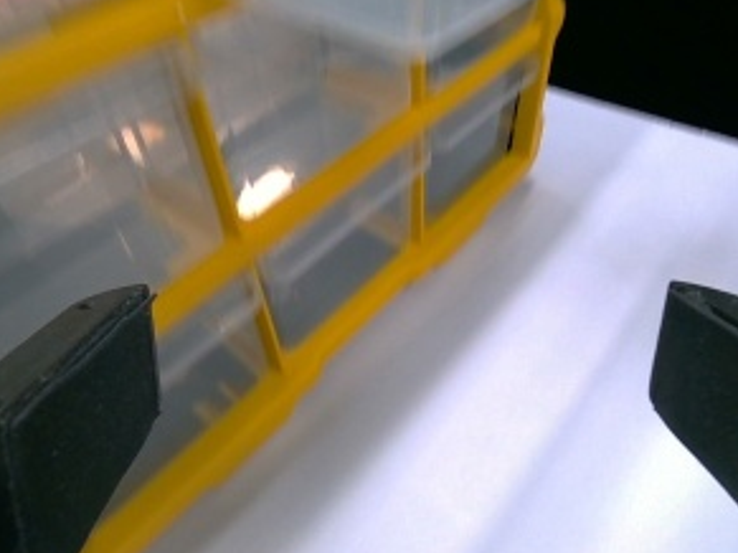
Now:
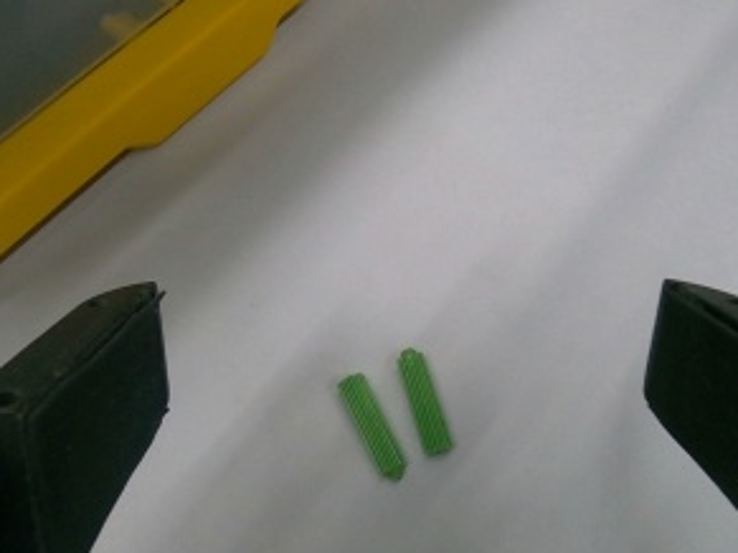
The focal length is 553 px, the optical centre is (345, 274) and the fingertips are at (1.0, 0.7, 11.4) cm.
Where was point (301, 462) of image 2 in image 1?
out of view
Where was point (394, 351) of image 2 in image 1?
out of view
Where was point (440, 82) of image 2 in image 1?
[398, 438]
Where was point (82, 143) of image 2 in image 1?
[178, 492]
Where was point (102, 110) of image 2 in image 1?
[192, 471]
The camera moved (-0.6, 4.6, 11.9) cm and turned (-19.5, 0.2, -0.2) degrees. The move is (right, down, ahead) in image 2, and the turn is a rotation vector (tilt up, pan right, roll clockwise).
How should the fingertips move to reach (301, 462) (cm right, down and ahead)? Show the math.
Match in image 1: out of view, so can't triangulate
Depth by eye ~ 13.1 cm
Right of the camera = (x - centre x) * depth / focal length = (301 - 345) * 13.1 / 553 = -1.0 cm
Down from the camera = (y - centre y) * depth / focal length = (462 - 274) * 13.1 / 553 = 4.5 cm
Offset = (right, down, depth) - fingertips = (-1.0, 4.5, 13.1) - (1.0, 0.7, 11.4) = (-2.0, 3.8, 1.7) cm
Between the fingers? no
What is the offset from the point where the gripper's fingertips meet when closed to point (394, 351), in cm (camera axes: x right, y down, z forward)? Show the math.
Match in image 1: out of view, so can't triangulate
Depth by eye ~ 14.0 cm
Right of the camera = (x - centre x) * depth / focal length = (394 - 345) * 14.0 / 553 = 1.2 cm
Down from the camera = (y - centre y) * depth / focal length = (351 - 274) * 14.0 / 553 = 1.9 cm
Offset = (right, down, depth) - fingertips = (1.2, 1.9, 14.0) - (1.0, 0.7, 11.4) = (0.2, 1.2, 2.6) cm
Between the fingers? no
